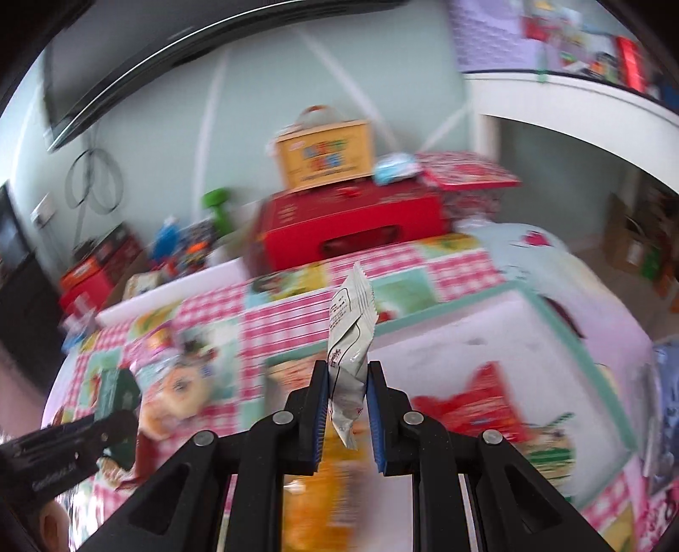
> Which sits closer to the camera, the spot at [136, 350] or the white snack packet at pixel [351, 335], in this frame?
the white snack packet at pixel [351, 335]
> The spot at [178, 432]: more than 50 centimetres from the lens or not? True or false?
false
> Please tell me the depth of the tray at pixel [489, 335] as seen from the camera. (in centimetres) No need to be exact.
24 centimetres
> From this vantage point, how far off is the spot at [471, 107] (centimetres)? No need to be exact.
48 centimetres
